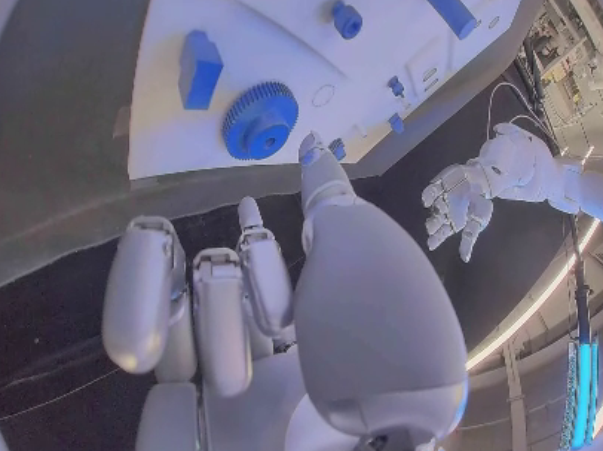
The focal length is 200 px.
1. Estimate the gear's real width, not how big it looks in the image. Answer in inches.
2.2 inches.
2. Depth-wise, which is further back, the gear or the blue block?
The gear.
